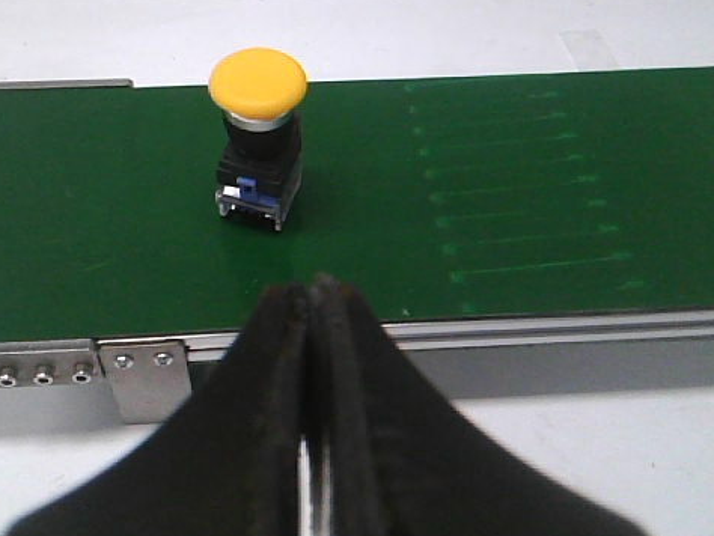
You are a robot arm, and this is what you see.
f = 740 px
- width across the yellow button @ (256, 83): 0.038 m
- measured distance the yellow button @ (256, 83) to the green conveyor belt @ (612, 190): 0.179 m
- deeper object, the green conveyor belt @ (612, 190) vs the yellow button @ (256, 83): the green conveyor belt
